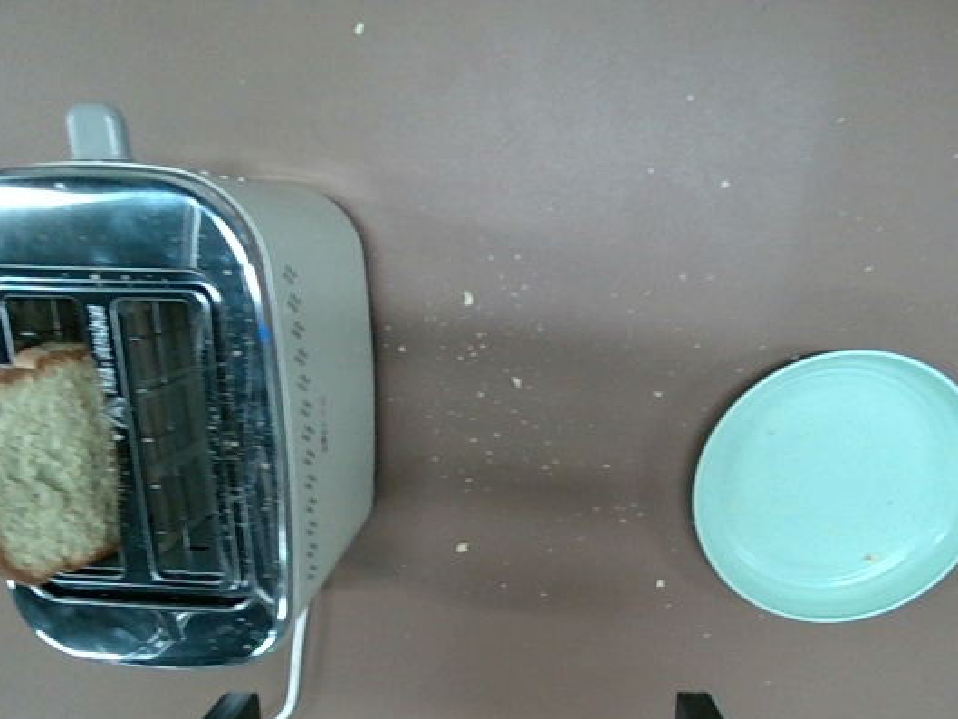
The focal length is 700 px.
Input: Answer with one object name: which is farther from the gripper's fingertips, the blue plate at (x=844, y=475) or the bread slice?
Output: The blue plate.
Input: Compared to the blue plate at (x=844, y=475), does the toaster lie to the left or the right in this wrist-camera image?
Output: Left.
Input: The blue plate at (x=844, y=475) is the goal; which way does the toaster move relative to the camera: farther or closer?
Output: Farther.
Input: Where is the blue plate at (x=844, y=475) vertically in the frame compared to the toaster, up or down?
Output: Down.
